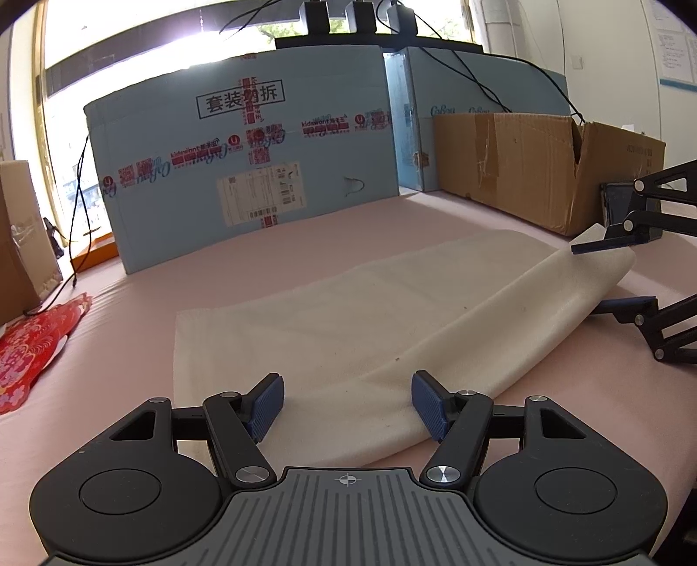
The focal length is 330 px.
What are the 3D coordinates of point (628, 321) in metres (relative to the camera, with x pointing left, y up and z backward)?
(-0.191, -0.014, -0.161)

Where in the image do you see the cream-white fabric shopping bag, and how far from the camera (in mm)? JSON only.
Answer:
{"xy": [349, 314], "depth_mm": 235}

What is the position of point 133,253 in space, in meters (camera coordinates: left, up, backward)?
(0.323, 0.071, -0.406)

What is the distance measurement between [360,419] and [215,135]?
432mm

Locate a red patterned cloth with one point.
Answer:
[35, 348]

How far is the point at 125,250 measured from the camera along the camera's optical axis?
398mm

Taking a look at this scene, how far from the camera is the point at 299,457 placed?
0.126 meters

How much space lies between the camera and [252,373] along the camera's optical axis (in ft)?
0.617

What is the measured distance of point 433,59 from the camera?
1.483ft

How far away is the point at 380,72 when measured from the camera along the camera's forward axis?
437 millimetres

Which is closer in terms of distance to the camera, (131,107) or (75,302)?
(131,107)

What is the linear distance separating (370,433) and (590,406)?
0.381 feet

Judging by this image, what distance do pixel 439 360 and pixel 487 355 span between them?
0.089ft

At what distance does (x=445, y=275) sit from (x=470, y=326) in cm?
10.0

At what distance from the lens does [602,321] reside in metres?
0.185

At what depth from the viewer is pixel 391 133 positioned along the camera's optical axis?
0.493m

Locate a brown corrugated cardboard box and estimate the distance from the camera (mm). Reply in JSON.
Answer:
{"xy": [545, 170], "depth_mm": 305}

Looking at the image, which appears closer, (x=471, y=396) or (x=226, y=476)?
(x=226, y=476)

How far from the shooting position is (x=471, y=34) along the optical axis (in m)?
1.853

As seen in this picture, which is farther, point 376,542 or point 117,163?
point 117,163
